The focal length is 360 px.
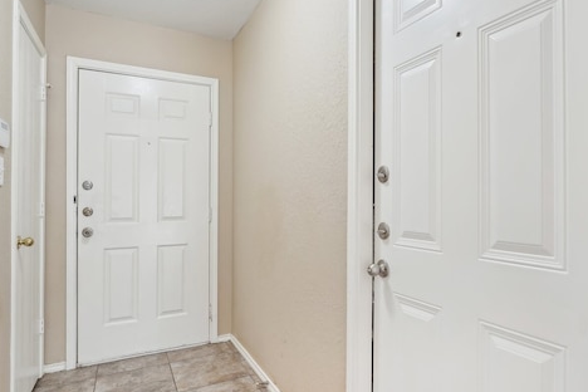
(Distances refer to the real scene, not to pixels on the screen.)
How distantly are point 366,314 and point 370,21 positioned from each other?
1.09 metres

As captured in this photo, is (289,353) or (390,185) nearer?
(390,185)

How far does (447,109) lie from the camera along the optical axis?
1035 mm

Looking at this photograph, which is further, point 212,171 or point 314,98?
point 212,171

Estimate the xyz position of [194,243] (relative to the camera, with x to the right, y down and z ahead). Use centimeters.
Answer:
(-76, 36, 282)

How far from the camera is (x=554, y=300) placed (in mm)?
767

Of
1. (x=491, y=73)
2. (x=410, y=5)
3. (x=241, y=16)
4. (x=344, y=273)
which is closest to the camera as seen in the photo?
(x=491, y=73)

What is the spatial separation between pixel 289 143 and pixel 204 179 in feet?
3.69

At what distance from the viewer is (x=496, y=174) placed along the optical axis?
901 millimetres

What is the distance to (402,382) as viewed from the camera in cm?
120

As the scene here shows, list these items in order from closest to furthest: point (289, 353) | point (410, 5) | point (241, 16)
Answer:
point (410, 5), point (289, 353), point (241, 16)

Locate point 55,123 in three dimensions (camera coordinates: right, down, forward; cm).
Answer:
(-156, -47, 248)

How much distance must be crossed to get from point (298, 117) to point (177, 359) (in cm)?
188

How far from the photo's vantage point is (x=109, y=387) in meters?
2.20

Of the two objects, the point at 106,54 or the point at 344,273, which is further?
the point at 106,54

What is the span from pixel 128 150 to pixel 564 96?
256 centimetres

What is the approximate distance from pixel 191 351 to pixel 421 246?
7.13 feet

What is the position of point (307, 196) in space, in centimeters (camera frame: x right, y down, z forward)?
(7, 0, 176)

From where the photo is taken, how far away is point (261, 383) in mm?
2179

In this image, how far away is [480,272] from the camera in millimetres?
937

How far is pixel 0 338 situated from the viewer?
5.18 ft

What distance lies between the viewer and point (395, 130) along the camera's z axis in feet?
4.09

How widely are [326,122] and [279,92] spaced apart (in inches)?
23.8
